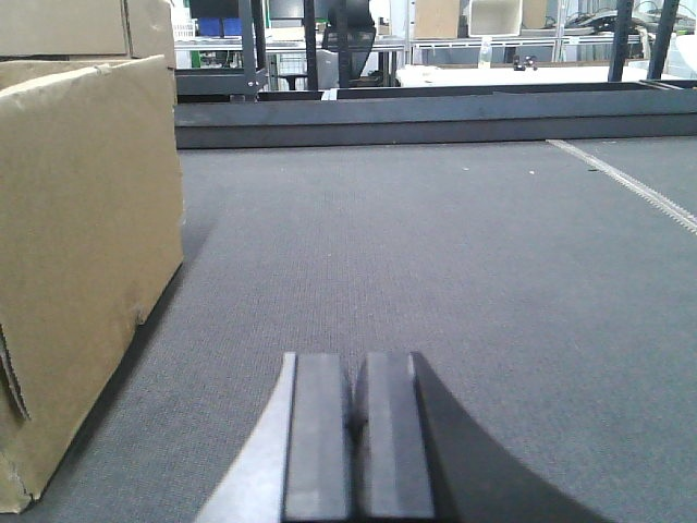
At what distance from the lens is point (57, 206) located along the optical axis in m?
0.282

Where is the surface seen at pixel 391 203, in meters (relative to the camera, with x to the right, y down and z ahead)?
(0.056, -0.052, 0.685)

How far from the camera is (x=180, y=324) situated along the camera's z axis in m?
0.431

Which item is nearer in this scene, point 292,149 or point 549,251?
point 549,251

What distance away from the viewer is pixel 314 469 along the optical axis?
0.078 meters

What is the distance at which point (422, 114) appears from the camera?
0.951 m

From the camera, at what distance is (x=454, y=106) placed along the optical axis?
947 millimetres

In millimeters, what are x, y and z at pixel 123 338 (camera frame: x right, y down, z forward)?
(-157, 67, 381)

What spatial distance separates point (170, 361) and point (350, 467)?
0.338 metres

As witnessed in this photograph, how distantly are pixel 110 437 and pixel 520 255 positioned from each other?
0.389 m

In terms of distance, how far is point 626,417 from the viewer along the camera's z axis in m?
0.323

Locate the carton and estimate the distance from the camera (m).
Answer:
(76,239), 0.305 m

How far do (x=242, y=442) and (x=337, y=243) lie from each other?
0.948 ft

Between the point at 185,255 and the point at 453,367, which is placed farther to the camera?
the point at 185,255

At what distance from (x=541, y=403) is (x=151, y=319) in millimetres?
299

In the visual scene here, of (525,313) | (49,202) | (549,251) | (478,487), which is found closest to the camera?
(478,487)

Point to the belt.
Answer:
[469,239]

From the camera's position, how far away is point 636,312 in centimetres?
43.1

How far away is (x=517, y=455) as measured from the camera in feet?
0.977
